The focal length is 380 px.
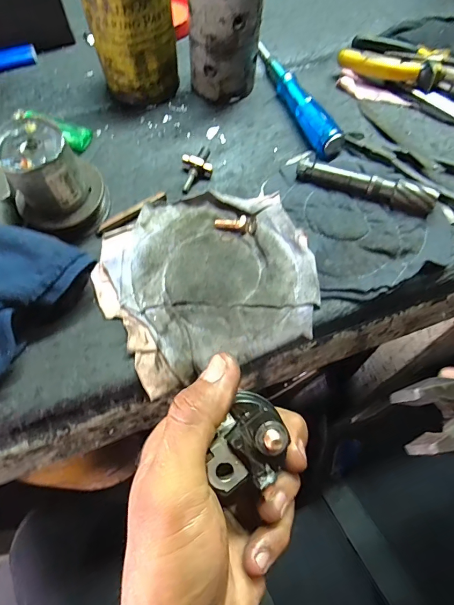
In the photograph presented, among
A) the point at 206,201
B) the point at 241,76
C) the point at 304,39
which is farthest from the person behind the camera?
the point at 304,39

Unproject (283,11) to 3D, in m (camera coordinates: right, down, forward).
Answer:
(0.068, -0.353, 0.466)

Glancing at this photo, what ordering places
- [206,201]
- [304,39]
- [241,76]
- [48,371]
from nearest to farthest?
[48,371], [206,201], [241,76], [304,39]

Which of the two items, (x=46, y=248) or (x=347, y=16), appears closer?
(x=46, y=248)

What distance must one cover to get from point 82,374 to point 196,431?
0.141m

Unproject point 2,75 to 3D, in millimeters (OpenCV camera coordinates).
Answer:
(-241, -244, 413)

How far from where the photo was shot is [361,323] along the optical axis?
31.4cm

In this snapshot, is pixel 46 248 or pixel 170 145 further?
pixel 170 145

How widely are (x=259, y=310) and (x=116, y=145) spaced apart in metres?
0.222

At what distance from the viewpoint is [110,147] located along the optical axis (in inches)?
14.53

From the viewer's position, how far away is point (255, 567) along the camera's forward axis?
0.589ft

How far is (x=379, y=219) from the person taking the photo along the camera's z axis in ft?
1.052

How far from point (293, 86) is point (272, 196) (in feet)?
0.437

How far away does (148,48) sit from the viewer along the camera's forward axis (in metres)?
0.345

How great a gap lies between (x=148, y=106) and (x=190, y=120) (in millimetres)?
48

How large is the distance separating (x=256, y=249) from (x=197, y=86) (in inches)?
8.10

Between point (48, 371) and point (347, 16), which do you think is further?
point (347, 16)

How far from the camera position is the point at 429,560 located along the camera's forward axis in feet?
1.457

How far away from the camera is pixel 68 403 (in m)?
0.271

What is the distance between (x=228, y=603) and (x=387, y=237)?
10.49 inches

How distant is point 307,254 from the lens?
304 millimetres

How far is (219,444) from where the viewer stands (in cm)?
17.4

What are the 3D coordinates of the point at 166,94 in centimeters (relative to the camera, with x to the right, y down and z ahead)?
(-6.2, -21.3, 39.3)
